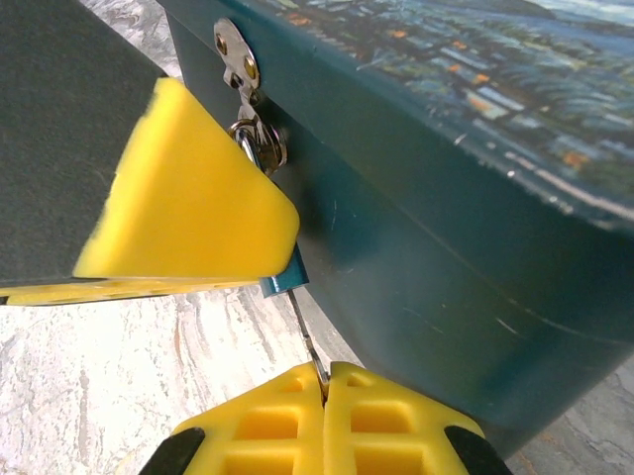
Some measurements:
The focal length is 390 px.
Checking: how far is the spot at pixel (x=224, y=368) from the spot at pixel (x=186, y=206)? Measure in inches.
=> 5.0 in.
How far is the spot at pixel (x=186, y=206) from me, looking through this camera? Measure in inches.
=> 2.5 in.
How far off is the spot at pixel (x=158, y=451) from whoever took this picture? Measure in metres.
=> 0.059 m.
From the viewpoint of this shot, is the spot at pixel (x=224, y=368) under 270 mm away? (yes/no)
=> Yes.
